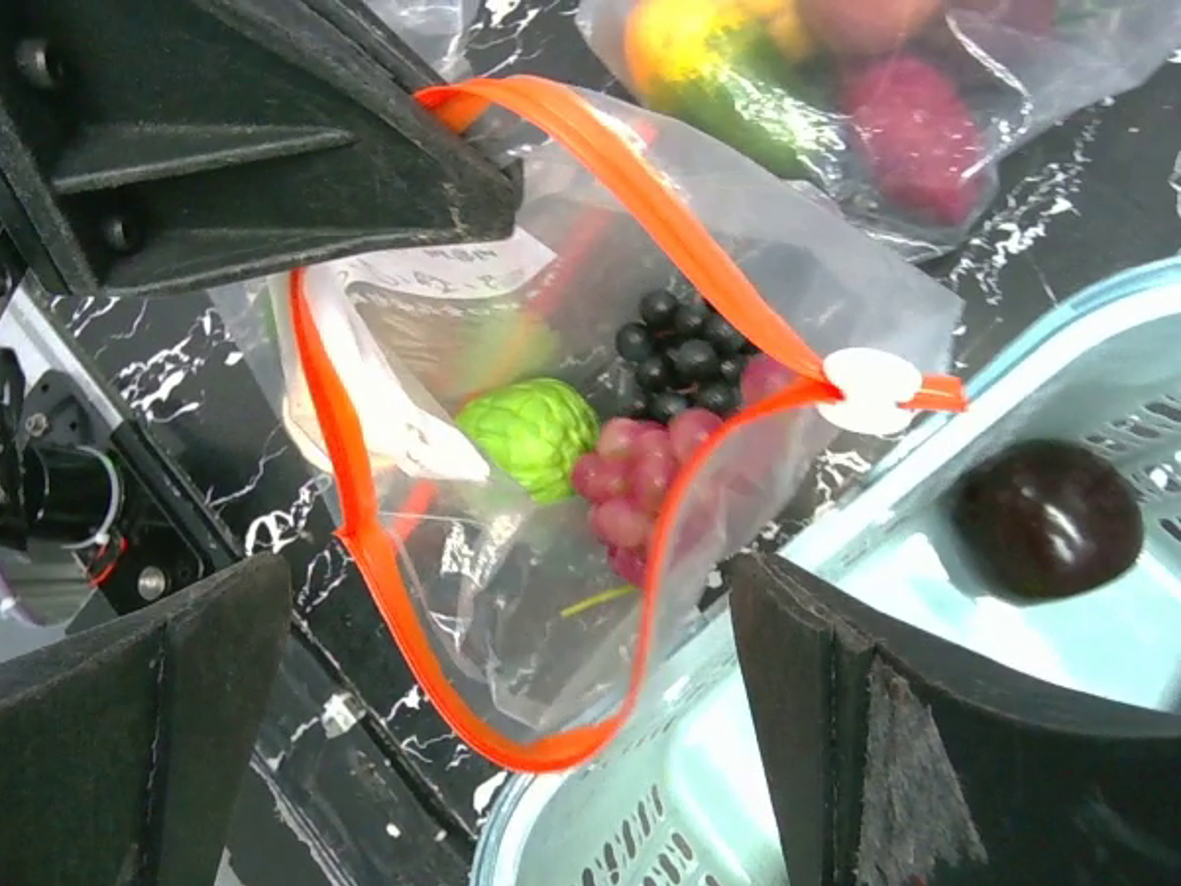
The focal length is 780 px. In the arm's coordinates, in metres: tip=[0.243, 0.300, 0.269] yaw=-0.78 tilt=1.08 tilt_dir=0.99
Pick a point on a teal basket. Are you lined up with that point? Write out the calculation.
Teal basket: at (651, 843)
Spot straight below the gripper: (695, 590)
Error right in the image: about -0.015 m
Error up in the image: about -0.106 m
Image right, in the arm's axes = (cos(yaw), sin(yaw)) = (cos(-0.78), sin(-0.78)) = (0.711, -0.703)
Image up, in the arm's axes = (-sin(yaw), cos(yaw)) = (0.703, 0.711)
Move = error right * image right + error up * image up = -0.015 * (0.711, -0.703) + (-0.106) * (0.703, 0.711) = (-0.085, -0.065) m
Target = tip + move = (0.243, 0.300) + (-0.085, -0.065) = (0.158, 0.235) m
Distance to move = sqrt((-0.085)^2 + (-0.065)^2) = 0.107 m
Lined up (within 0.02 m)? 0.107 >= 0.02, so no
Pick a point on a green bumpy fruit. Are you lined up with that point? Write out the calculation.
Green bumpy fruit: at (533, 427)
Spot straight below the gripper: (695, 590)
Error right in the image: about -0.055 m
Error up in the image: about 0.068 m
Image right, in the arm's axes = (cos(yaw), sin(yaw)) = (cos(-0.78), sin(-0.78)) = (0.711, -0.703)
Image up, in the arm's axes = (-sin(yaw), cos(yaw)) = (0.703, 0.711)
Move = error right * image right + error up * image up = -0.055 * (0.711, -0.703) + 0.068 * (0.703, 0.711) = (0.009, 0.087) m
Target = tip + move = (0.243, 0.300) + (0.009, 0.087) = (0.252, 0.387) m
Distance to move = sqrt(0.009^2 + 0.087^2) = 0.087 m
Lined up (within 0.02 m)? 0.087 >= 0.02, so no
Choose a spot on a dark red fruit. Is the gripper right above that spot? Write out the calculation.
Dark red fruit: at (1048, 519)
Spot straight below the gripper: (695, 590)
Error right in the image: about 0.140 m
Error up in the image: about 0.023 m
Image right, in the arm's axes = (cos(yaw), sin(yaw)) = (cos(-0.78), sin(-0.78)) = (0.711, -0.703)
Image up, in the arm's axes = (-sin(yaw), cos(yaw)) = (0.703, 0.711)
Move = error right * image right + error up * image up = 0.140 * (0.711, -0.703) + 0.023 * (0.703, 0.711) = (0.116, -0.082) m
Target = tip + move = (0.243, 0.300) + (0.116, -0.082) = (0.359, 0.218) m
Distance to move = sqrt(0.116^2 + (-0.082)^2) = 0.142 m
Lined up (within 0.02 m)? 0.142 >= 0.02, so no
